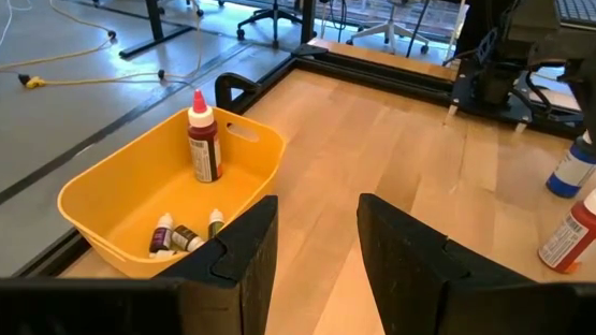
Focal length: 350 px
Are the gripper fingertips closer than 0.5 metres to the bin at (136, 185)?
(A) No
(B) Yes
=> B
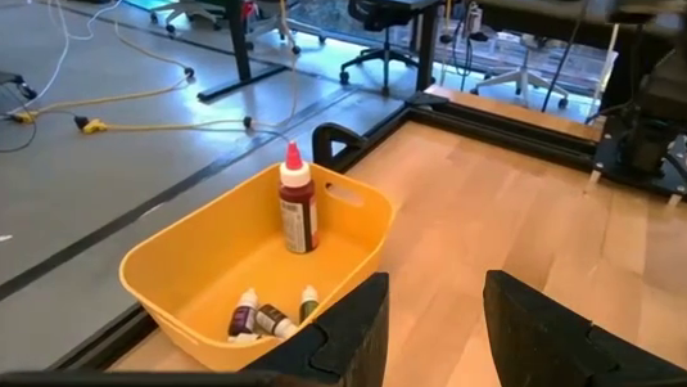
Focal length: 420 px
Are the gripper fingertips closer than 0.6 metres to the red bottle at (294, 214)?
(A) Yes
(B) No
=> A
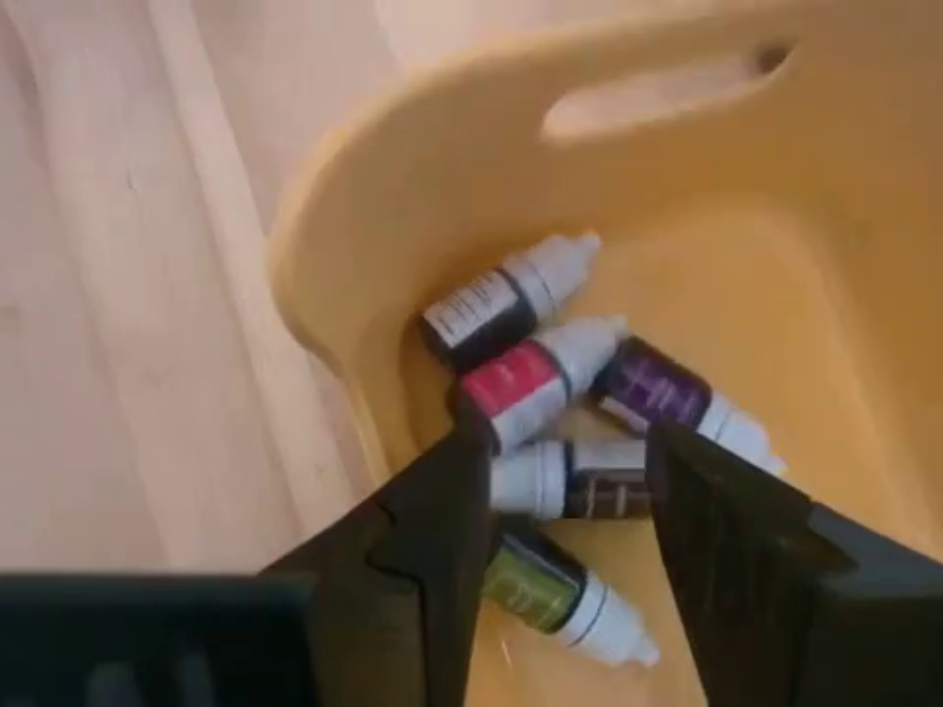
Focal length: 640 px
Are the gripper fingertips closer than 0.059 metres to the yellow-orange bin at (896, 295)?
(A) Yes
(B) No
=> B
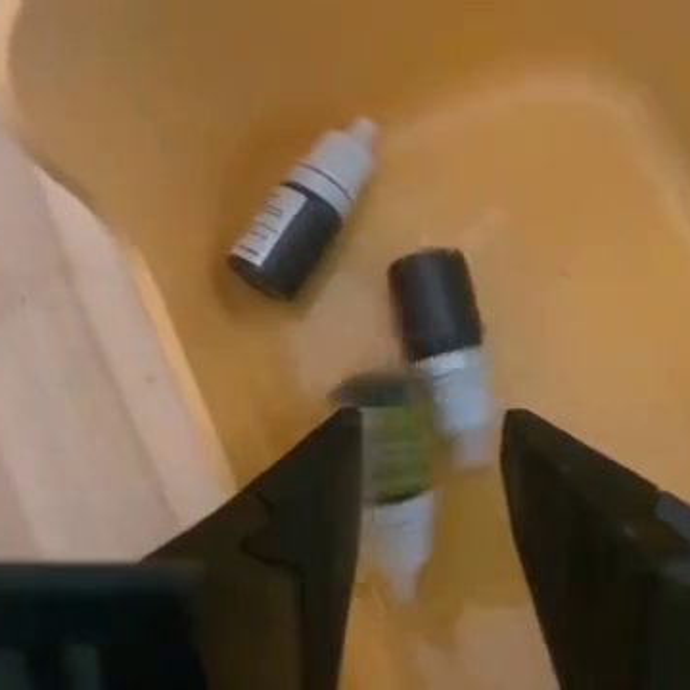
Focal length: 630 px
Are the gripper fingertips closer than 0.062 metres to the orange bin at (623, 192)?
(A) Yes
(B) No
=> B
